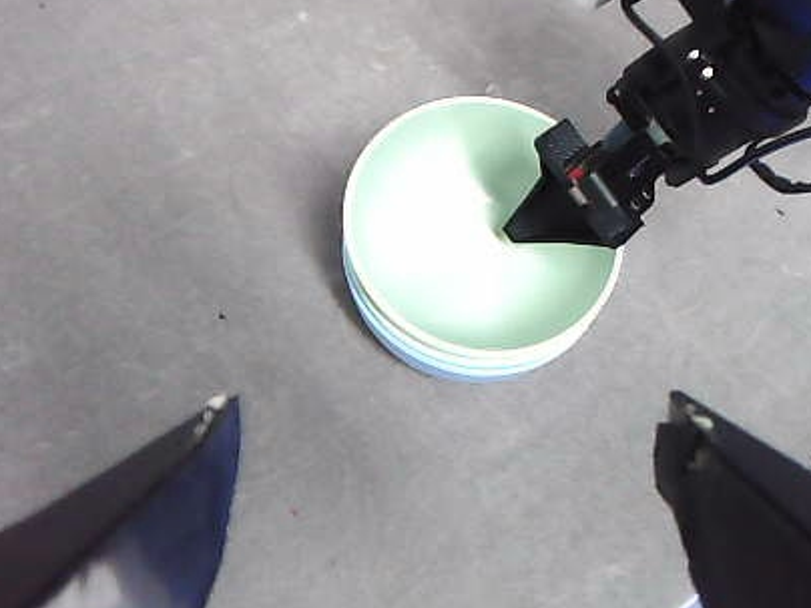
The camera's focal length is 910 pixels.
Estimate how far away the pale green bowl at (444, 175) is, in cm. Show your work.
Real size ≈ 14.6 cm
Opposite edges: (409, 114), (537, 362)
Apparent size = √((537 - 409)² + (362 - 114)²) = 279 px
Depth = focal length × real size / apparent size = 910 × 14.6 / 279 = 47.6 cm
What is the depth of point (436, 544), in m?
0.44
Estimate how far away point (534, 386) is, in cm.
49.1
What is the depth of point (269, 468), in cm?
44.5
